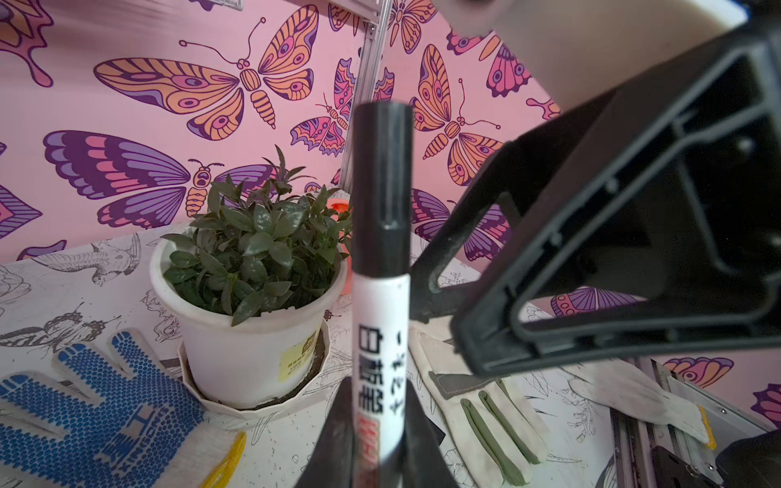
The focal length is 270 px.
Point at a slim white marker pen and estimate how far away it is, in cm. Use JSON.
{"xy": [383, 119], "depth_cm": 5.3}
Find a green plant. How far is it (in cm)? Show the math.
Pixel: (283, 261)
Endpoints: (207, 194), (318, 297)
Apparent size = √((318 − 207)² + (297 − 194)²) = 151 px
Real size ≈ 12.2 cm
Depth = focal length × real size ÷ apparent size = 270 × 12.2 ÷ 151 = 21.8 cm
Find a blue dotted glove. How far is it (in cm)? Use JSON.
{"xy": [101, 439], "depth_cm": 23.2}
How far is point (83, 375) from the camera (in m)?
0.262
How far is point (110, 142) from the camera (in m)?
0.383
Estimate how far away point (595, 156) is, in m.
0.065
